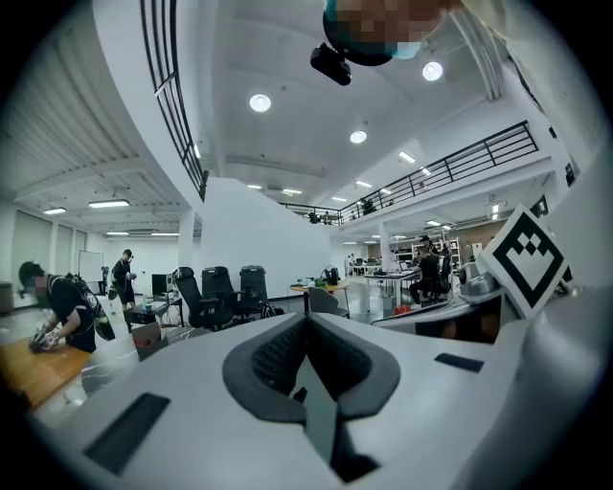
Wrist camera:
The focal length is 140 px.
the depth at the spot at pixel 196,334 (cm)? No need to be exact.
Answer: roughly 74 centimeters
